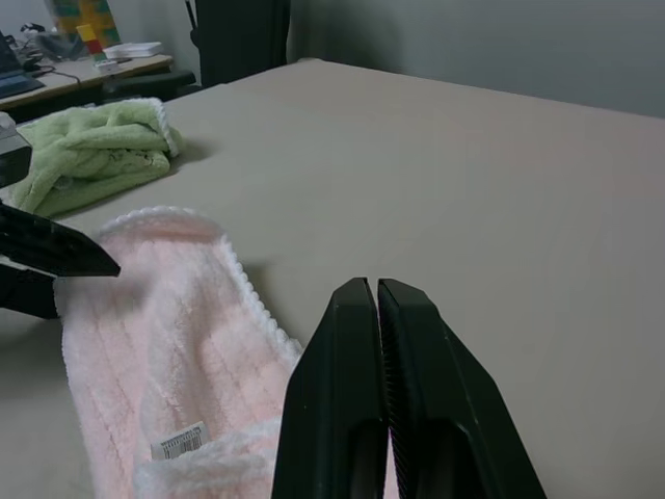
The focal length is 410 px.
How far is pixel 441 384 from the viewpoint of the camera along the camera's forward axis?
0.063 meters

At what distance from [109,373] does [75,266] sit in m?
0.074

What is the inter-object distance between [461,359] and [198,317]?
191 mm

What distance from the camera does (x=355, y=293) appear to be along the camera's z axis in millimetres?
84

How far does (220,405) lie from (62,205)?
35.3 centimetres

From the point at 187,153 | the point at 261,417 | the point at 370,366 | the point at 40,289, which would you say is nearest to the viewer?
the point at 370,366

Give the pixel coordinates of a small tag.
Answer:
[179,442]

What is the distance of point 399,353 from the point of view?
6.9 centimetres

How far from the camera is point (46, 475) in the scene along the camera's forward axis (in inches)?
8.25

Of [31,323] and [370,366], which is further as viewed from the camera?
[31,323]

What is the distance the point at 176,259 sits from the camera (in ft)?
0.892

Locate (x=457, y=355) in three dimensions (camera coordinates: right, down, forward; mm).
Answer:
(22, 17, 68)

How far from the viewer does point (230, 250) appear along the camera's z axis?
27.8cm

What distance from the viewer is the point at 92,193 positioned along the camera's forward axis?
0.447 meters

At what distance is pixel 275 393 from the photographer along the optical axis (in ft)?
0.650

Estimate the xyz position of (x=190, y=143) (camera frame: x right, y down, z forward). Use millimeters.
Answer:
(-187, -145, 562)

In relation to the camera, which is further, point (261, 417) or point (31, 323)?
point (31, 323)

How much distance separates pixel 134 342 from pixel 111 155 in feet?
1.025
